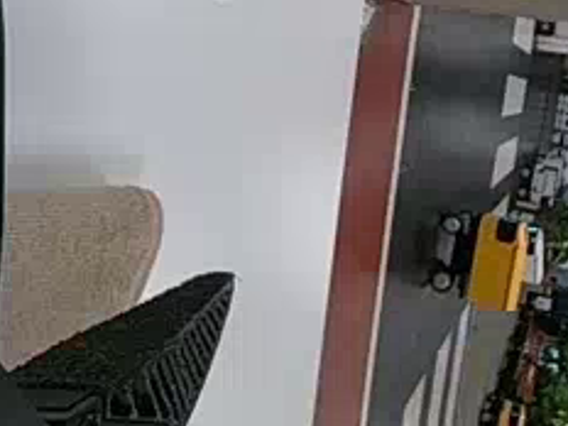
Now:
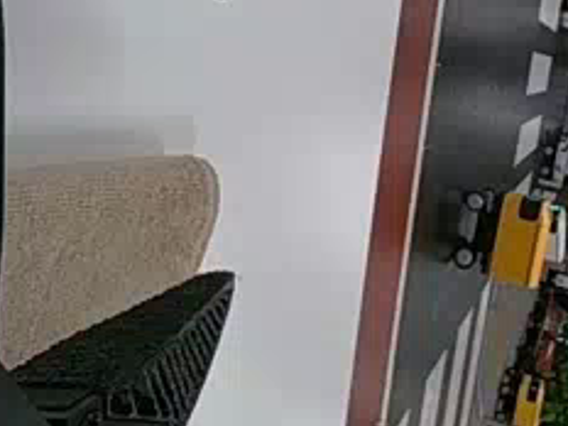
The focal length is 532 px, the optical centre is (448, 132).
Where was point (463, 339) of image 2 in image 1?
[442, 365]
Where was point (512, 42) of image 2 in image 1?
[487, 65]
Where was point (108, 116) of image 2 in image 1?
[44, 143]
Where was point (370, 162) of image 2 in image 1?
[331, 187]
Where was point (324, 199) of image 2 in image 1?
[281, 224]
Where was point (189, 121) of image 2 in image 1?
[133, 147]
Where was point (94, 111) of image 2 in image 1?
[28, 139]
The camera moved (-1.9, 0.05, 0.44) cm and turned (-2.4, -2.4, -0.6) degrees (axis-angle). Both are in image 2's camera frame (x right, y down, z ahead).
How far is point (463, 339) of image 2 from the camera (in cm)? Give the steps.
In image 1: (442, 365)
Lens distortion: small
Without the rotation = (442, 365) rotated by (2.4, 2.4, 0.6) degrees = (462, 339)
Shift in x = 462 - 463 = -1 px, too small to triangulate
Depth by eye ≈ 566.7 cm
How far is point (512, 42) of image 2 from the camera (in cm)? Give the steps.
In image 1: (487, 65)
Lens distortion: small
Without the rotation = (487, 65) rotated by (2.4, 2.4, 0.6) degrees = (511, 42)
Shift in x = 511 - 512 = -1 px, too small to triangulate
Depth by eye ≈ 551.1 cm
